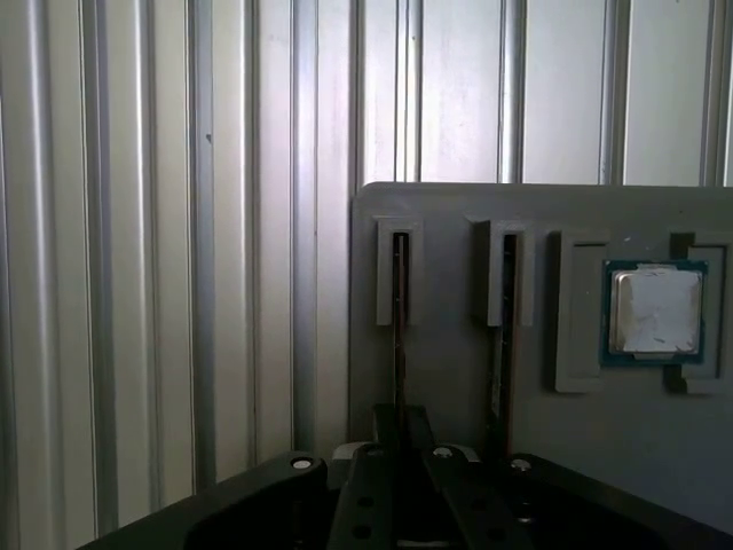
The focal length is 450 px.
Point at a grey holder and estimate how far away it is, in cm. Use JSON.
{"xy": [452, 367], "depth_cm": 17.0}
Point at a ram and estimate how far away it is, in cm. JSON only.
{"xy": [397, 297], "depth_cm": 15.8}
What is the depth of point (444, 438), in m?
0.169
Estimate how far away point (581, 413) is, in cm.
17.1
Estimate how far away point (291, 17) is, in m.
0.169
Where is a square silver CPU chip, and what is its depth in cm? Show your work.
Pixel: (655, 308)
Opposite edges: (654, 354), (657, 263)
Size in pixels = √((657 − 654)² + (354 − 263)²) = 91 px
Physical size ≈ 3.2 cm
Depth = focal length × physical size / size in pixels = 450 × 3.2 / 91 = 15.8 cm
